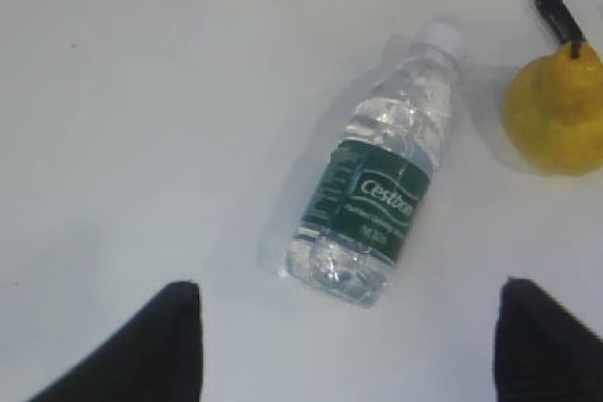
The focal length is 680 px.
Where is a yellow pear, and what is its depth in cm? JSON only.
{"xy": [570, 116], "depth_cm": 37.5}
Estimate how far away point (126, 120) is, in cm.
45.3
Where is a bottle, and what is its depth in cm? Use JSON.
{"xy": [345, 247], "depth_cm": 36.6}
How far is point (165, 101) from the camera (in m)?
0.456
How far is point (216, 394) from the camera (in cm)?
40.1
